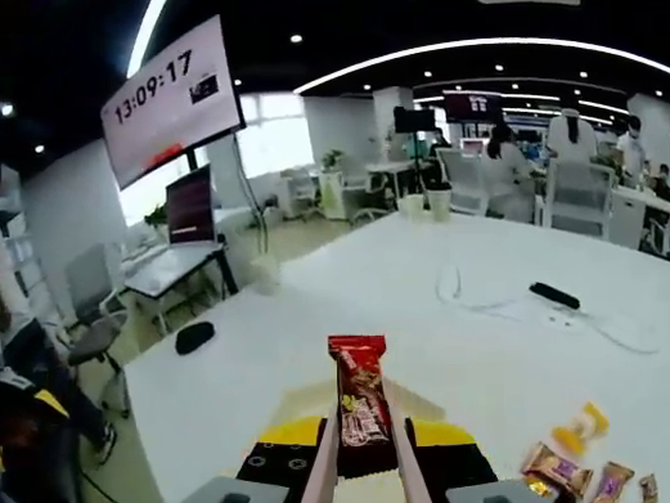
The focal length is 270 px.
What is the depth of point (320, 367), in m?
0.400
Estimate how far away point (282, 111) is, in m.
4.192
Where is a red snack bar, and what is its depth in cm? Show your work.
Position in the image: (360, 391)
Edges: (340, 407), (388, 403)
Size in pixels = √((388 − 340)² + (407 − 403)²) = 48 px
True size ≈ 2.3 cm
Distance from the camera = focal length × true size / size in pixels = 270 × 2.3 / 48 = 12.9 cm
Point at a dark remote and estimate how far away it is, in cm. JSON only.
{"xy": [556, 295], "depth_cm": 44.4}
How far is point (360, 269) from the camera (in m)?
0.681
